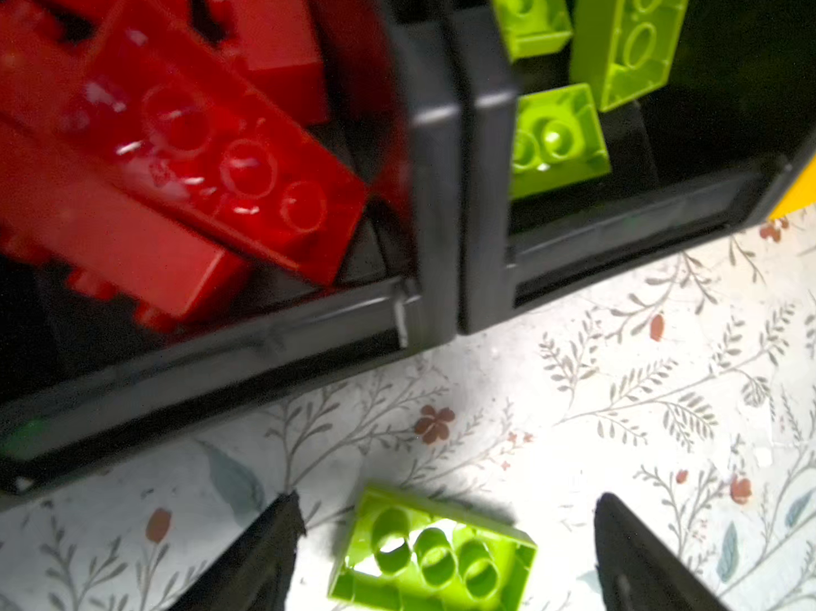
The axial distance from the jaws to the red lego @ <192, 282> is two centimetres.
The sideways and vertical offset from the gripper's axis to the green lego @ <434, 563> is zero centimetres left and four centimetres down.
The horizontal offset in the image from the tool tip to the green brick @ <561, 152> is four centimetres right.
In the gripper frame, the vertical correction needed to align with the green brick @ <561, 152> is seven centimetres up.
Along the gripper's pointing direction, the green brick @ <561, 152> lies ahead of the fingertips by eight centimetres.
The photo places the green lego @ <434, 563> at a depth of thirteen centimetres.
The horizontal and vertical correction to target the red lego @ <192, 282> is six centimetres left and five centimetres up.
